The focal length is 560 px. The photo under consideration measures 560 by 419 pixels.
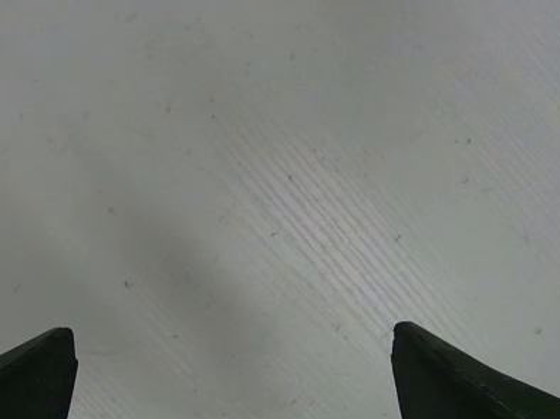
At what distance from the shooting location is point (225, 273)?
262mm

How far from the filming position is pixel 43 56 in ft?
0.84

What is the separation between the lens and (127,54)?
0.26 metres

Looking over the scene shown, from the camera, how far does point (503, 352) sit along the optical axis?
279 mm

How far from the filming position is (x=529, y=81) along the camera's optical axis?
28.8cm

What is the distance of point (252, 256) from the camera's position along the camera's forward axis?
26.4 cm

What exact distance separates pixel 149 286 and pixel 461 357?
0.564 feet

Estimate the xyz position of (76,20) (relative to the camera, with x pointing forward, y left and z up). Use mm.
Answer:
(259, 93, 85)

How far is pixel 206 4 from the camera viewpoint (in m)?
0.27

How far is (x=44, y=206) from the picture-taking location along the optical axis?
25.2cm

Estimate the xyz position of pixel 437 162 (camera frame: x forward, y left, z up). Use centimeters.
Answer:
(27.9, -7.6, 2.2)

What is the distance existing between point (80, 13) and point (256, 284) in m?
0.15

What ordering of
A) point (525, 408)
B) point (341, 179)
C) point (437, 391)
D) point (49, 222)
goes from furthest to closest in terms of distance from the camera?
point (341, 179), point (49, 222), point (437, 391), point (525, 408)

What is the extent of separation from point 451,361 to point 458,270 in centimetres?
17.5

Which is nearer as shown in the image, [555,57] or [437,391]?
[437,391]

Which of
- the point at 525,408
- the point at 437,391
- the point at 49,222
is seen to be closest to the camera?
the point at 525,408

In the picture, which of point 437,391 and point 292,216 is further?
point 292,216

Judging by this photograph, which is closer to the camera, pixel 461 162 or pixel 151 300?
pixel 151 300

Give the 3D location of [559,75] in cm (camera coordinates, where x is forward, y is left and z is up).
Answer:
(29.1, -13.8, 6.5)

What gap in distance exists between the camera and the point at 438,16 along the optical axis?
28.3 cm

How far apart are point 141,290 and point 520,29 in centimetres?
22.3

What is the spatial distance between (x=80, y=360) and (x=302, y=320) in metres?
0.10

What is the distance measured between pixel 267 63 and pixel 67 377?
0.18 m
